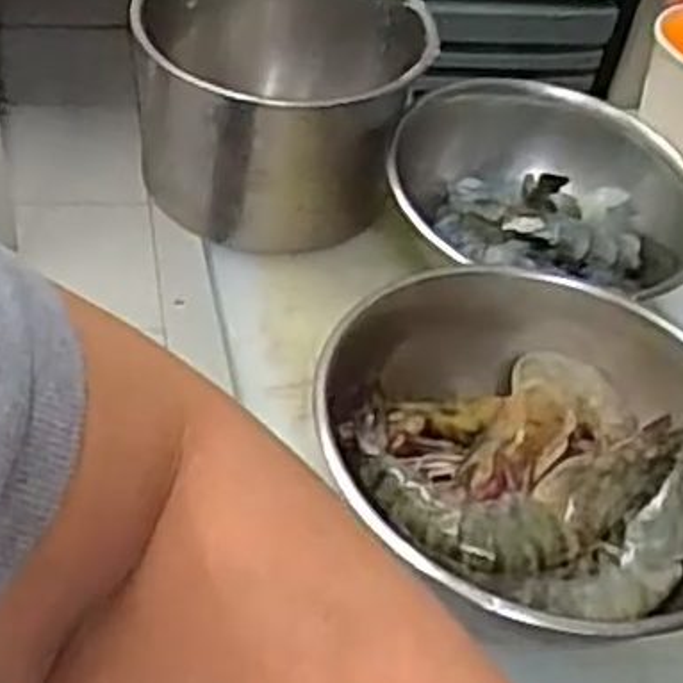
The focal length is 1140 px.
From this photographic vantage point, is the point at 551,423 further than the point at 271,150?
No

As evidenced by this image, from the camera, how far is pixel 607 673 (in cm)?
45.4

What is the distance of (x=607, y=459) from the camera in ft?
1.451

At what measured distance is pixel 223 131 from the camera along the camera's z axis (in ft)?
1.702

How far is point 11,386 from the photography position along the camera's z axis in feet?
0.709

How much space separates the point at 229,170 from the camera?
21.26 inches

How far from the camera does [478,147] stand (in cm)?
60.8

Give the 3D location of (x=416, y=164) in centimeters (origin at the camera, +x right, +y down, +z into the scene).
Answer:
(3.9, -9.4, 60.6)

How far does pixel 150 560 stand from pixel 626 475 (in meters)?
0.237

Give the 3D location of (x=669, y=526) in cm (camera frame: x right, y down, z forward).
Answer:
(12.1, 6.8, 45.0)

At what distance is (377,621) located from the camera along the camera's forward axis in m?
0.264

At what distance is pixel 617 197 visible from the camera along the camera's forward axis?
57.4 centimetres

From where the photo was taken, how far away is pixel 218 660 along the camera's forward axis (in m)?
0.257

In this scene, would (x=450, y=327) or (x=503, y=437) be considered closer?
(x=503, y=437)

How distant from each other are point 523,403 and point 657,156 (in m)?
0.181

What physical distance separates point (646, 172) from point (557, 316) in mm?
124

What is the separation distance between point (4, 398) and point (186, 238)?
0.367 metres

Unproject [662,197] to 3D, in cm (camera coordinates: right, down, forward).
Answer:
(15.3, -7.0, 56.2)

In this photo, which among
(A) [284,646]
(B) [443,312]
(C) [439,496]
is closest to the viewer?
(A) [284,646]

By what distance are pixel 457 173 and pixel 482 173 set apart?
0.014 metres

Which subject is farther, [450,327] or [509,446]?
[450,327]

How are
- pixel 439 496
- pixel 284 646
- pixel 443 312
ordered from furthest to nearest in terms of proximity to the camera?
pixel 443 312, pixel 439 496, pixel 284 646

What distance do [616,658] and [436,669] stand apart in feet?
0.689
